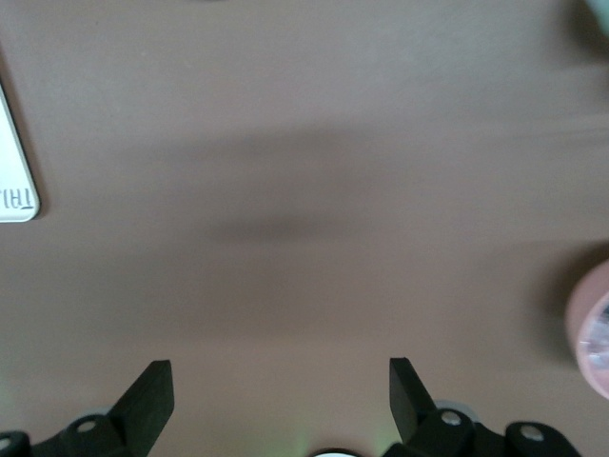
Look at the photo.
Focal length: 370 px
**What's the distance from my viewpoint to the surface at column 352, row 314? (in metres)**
0.529

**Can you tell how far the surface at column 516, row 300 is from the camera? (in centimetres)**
48.8

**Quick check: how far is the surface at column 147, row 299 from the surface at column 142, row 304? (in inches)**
0.6

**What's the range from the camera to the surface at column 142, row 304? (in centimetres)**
57.2

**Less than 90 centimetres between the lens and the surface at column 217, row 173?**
yes

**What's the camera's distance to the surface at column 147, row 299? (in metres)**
0.568

